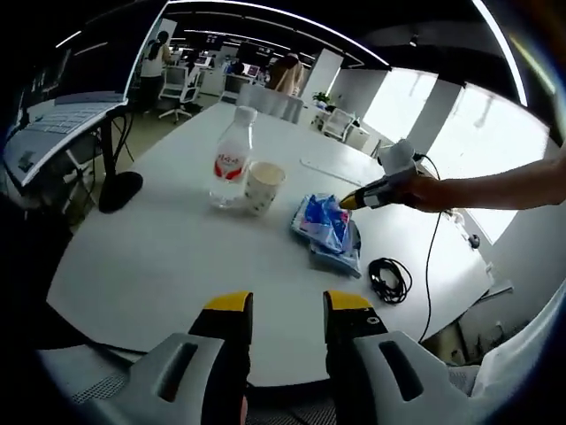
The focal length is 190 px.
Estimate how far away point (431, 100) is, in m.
2.17
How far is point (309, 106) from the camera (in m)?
3.06
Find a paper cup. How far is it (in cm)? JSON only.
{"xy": [262, 197], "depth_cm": 30.5}
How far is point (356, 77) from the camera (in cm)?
450.8
